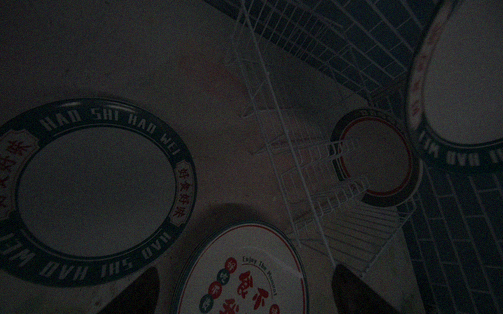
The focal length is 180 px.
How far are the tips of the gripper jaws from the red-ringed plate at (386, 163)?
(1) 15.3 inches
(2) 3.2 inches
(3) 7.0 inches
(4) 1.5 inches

1

